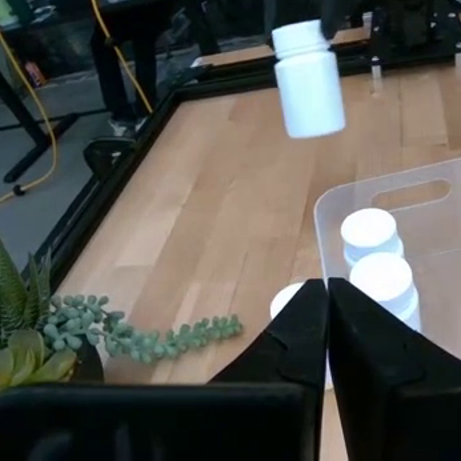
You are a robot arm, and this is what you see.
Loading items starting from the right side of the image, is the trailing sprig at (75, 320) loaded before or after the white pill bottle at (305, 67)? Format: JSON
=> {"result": "after"}
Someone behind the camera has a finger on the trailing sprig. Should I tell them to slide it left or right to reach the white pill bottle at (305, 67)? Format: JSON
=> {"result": "right"}
